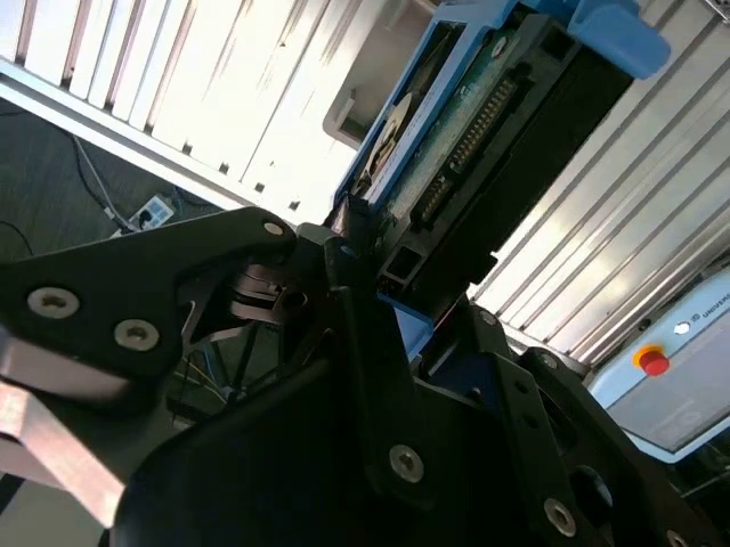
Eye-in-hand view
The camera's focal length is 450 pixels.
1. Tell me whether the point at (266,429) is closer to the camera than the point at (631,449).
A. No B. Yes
B. Yes
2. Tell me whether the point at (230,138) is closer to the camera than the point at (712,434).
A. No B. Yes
B. Yes
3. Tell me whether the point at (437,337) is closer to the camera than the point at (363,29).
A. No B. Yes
B. Yes
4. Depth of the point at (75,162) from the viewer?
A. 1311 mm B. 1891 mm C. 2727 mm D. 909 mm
A. 1311 mm
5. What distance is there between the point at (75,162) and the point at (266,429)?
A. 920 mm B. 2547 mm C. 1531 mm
C. 1531 mm
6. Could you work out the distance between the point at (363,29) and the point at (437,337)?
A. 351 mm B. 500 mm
A. 351 mm
